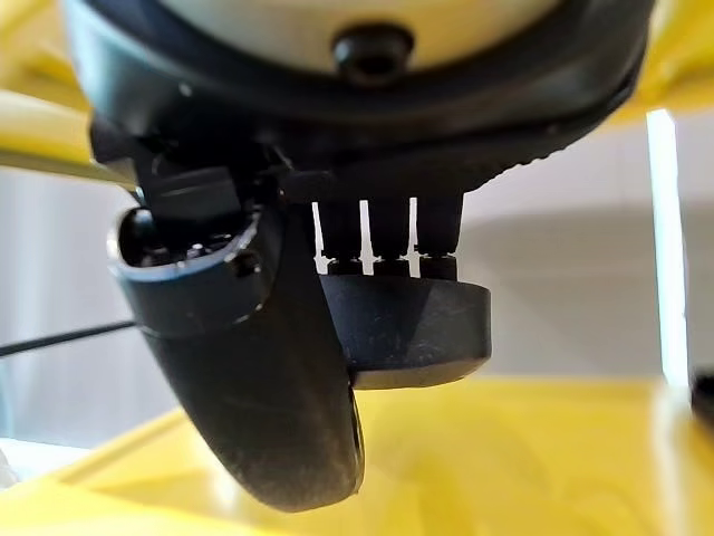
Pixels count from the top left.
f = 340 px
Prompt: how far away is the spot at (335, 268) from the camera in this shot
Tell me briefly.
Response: Relative to the camera, the spot at (335, 268) sits at a depth of 0.148 m.

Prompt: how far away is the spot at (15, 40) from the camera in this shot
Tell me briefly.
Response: Relative to the camera, the spot at (15, 40) sits at a depth of 0.164 m.

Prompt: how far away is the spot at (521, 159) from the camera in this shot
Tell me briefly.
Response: Relative to the camera, the spot at (521, 159) sits at a depth of 0.060 m.

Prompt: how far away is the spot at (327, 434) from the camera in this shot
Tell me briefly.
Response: Relative to the camera, the spot at (327, 434) sits at a depth of 0.072 m.

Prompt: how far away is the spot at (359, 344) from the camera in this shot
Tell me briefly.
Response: Relative to the camera, the spot at (359, 344) sits at a depth of 0.099 m.

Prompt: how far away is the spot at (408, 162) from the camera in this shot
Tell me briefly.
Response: Relative to the camera, the spot at (408, 162) sits at a depth of 0.061 m.

